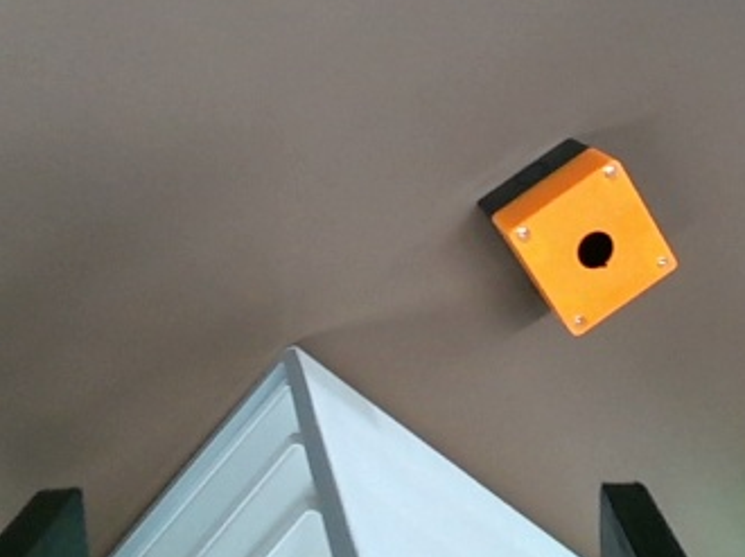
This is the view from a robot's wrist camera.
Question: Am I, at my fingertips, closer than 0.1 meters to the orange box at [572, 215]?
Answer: no

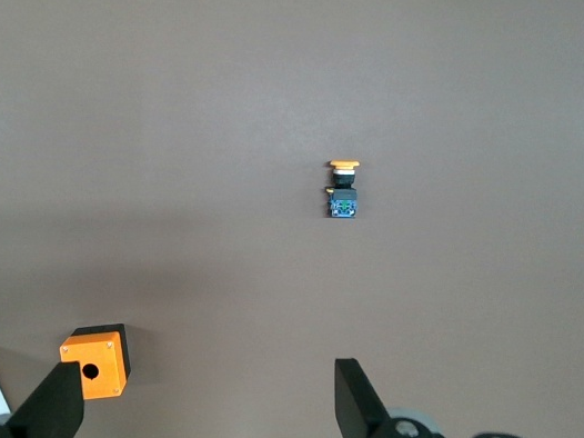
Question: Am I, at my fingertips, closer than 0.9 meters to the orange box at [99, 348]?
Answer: yes

